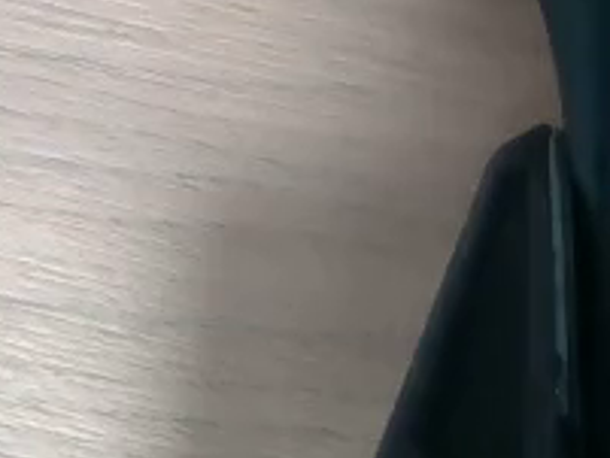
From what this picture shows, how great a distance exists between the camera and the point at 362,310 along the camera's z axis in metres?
0.137

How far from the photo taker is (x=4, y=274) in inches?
5.79

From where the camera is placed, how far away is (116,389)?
0.141 meters

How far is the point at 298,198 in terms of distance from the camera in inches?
5.65

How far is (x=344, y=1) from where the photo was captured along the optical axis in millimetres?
146

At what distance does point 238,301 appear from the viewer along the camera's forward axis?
0.464 feet

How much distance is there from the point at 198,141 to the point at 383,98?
0.087ft

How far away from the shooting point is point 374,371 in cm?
13.4

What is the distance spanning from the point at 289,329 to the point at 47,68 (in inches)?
1.99

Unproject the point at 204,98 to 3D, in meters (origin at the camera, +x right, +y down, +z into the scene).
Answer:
(-0.013, -0.018, 0.148)

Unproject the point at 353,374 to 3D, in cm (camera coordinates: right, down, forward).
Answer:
(0.7, 1.9, 13.5)

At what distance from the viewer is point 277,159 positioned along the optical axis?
145 mm

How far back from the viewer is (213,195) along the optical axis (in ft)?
0.478

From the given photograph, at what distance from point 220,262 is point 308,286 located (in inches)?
0.49

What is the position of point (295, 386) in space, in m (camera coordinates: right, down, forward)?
(-0.001, 0.021, 0.136)

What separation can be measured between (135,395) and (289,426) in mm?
21
